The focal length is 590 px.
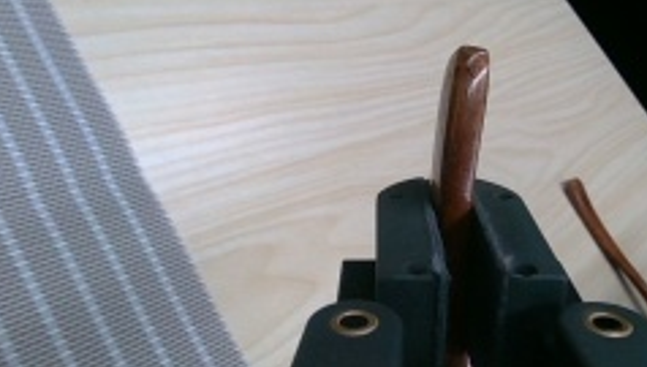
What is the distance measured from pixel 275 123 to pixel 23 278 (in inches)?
5.01

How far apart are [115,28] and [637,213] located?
38.2 centimetres

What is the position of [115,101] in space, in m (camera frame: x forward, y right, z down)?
(0.242, -0.080, -0.032)

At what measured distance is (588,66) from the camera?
1.708ft

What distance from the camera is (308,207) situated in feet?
0.873

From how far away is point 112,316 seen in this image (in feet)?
0.657

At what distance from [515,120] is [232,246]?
24.5 centimetres

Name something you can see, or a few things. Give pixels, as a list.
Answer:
- wooden spoon [460, 134]

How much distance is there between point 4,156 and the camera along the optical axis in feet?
0.686

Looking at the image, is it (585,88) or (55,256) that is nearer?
(55,256)

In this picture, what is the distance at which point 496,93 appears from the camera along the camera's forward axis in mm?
405

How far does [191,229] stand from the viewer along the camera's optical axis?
0.759 feet

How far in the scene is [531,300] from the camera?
0.073 meters

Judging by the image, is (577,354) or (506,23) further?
(506,23)

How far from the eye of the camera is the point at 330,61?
32.6cm

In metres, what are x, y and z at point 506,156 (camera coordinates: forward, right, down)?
(0.373, 0.120, -0.018)

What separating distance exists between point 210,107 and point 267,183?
4.2 cm

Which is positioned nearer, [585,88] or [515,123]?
[515,123]
